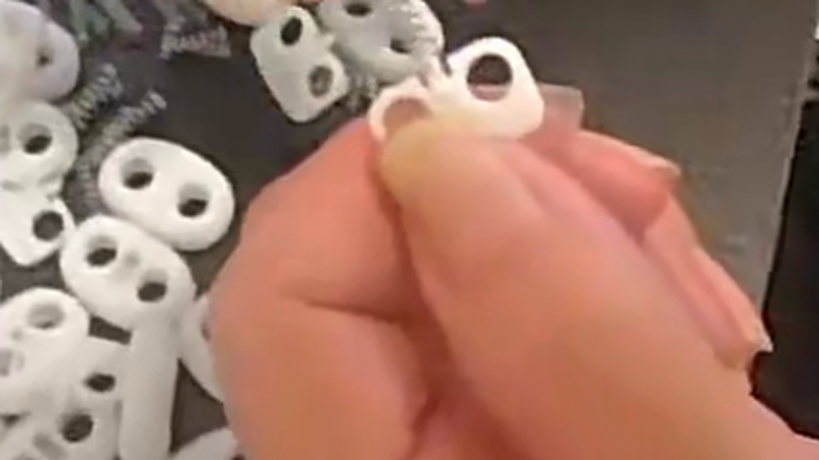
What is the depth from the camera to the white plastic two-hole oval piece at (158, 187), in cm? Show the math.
Opposite edges: (104, 158), (230, 226)
Actual size across the view ≈ 2.3 cm
Size in the image = √((230 − 104)² + (226 − 158)²) = 143 px
Focal length ≈ 1390 px
Distance = focal length × actual size / size in the image = 1390 × 2.3 / 143 = 22.4 cm
